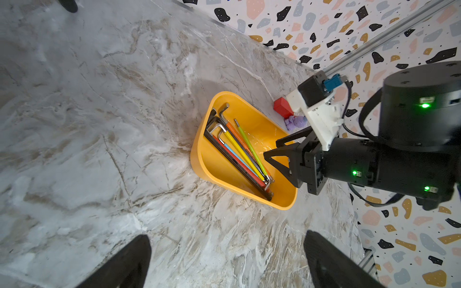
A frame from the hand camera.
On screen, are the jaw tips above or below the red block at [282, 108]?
Below.

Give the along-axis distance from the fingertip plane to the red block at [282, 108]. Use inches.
About 15.5 in.

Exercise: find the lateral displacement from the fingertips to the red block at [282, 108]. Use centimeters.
Right: 15.4 cm.

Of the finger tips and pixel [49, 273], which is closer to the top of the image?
The finger tips.

